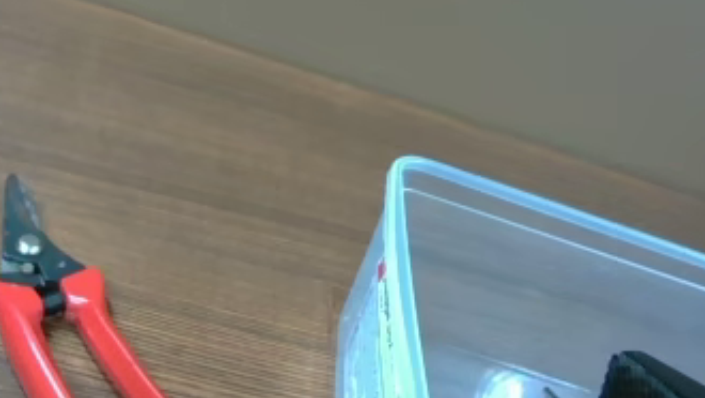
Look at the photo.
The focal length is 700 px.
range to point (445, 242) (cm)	34.9
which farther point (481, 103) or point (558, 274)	point (481, 103)
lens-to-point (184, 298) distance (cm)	34.5
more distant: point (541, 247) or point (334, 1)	point (334, 1)
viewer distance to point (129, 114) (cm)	46.1
